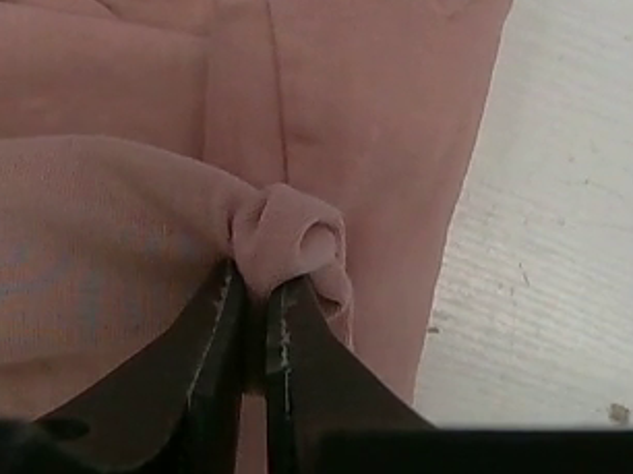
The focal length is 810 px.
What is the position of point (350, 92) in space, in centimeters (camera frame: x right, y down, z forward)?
(0.8, -3.7, 20.4)

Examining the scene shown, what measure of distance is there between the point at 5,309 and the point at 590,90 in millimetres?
164

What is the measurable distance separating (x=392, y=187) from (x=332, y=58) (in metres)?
0.04

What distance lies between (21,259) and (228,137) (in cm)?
6.5

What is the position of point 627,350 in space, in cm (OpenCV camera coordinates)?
(8.6, 3.1, 22.7)

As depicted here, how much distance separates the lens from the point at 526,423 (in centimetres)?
22.8

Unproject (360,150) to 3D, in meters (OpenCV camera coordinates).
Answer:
(0.011, -0.022, 0.203)

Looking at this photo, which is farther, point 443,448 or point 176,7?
point 176,7

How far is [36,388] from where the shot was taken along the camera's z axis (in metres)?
0.17

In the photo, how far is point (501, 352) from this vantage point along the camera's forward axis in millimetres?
227

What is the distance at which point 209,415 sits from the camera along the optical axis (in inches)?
3.23

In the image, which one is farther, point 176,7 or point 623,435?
point 176,7

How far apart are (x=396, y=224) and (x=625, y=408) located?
84mm

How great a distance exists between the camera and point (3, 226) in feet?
0.54

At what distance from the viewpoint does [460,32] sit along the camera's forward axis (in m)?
0.21

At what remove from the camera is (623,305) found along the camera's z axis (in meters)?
0.23

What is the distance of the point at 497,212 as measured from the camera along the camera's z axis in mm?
228

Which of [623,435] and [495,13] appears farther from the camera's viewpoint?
[495,13]

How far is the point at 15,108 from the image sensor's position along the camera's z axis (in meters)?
0.22

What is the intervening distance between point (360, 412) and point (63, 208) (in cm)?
9.8

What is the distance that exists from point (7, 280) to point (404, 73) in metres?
0.11
